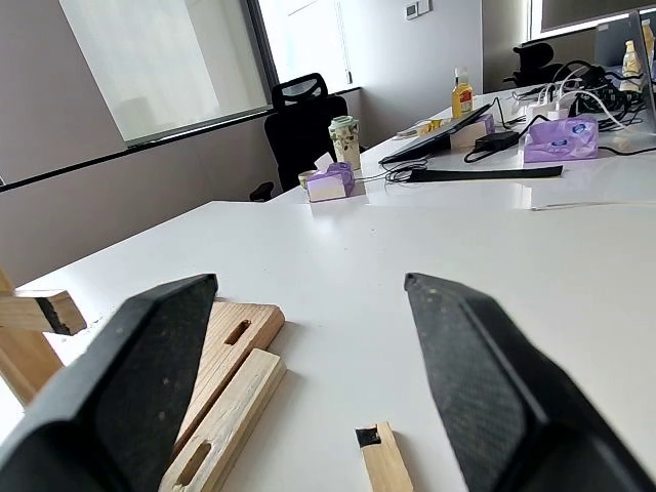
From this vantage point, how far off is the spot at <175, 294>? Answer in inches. 3.2 in.
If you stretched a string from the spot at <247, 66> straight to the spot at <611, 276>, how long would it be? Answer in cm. 209.9 cm.
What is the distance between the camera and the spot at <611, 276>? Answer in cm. 30.6 cm.
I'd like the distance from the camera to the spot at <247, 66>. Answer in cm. 187.3 cm.
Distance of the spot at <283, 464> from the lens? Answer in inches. 8.7 in.
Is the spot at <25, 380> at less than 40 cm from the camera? Yes.
